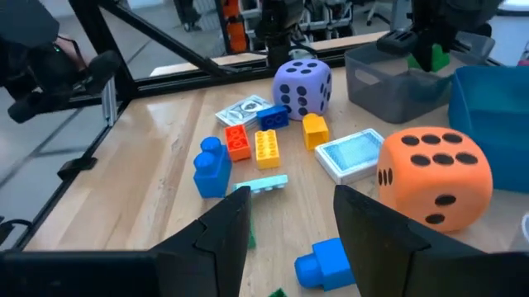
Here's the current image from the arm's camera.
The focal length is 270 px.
**Question:** If the end effector should aim straight at the purple spotted die located at [302, 85], what in-plane move is needed (mm)? No need to be exact.
**Answer:** Right: 44mm, then up: 4mm

**Question:** left/right distance from the fingertips to the big orange spotted die located at [434, 174]
[mm] No need to be exact.
**Answer:** Right: 134mm

**Question:** How far ahead of the fingertips is the big orange spotted die located at [434, 174], measured along the gripper's pointing direction (mm)? No need to be exact.
**Answer:** Roughly 111mm

**Question:** How far should the end effector advance along its axis to be level with the blue brick located at [212, 162] (mm)? No need to be exact.
**Answer:** Roughly 203mm

